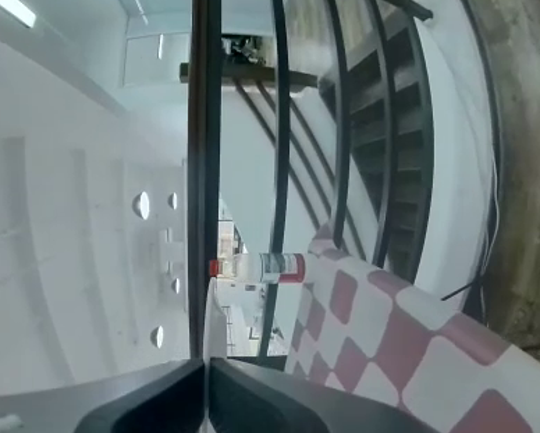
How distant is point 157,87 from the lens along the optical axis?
2.81 meters

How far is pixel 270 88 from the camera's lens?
6.919ft

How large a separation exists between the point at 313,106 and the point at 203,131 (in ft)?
6.68

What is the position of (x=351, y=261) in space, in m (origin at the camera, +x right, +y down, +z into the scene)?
(0.155, 0.078, 0.396)

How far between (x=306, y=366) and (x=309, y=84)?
243.9cm

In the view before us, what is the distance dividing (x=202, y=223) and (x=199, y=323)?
0.982ft

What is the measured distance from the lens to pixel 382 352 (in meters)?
0.26

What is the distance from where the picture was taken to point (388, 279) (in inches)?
12.05

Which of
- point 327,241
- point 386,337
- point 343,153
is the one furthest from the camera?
point 343,153

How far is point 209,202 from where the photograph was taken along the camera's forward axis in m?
0.53

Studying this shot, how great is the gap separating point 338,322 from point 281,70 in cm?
65.2

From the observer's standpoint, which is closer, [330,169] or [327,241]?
[327,241]

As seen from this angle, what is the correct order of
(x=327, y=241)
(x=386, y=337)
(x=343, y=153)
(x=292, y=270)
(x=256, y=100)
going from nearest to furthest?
(x=386, y=337) < (x=292, y=270) < (x=327, y=241) < (x=343, y=153) < (x=256, y=100)

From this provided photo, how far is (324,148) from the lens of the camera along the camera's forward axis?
7.384 ft

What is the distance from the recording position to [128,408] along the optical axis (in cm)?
4.2

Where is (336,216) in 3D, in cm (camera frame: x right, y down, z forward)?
(19.7, -0.3, 65.1)

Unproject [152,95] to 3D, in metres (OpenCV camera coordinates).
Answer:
(-1.658, -1.952, 2.799)

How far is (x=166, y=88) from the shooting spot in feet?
9.30

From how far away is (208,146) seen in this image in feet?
1.69

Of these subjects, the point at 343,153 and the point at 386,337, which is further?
the point at 343,153

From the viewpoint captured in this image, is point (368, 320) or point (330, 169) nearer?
point (368, 320)

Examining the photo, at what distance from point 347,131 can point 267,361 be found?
2.668 feet

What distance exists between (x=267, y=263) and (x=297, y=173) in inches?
74.02
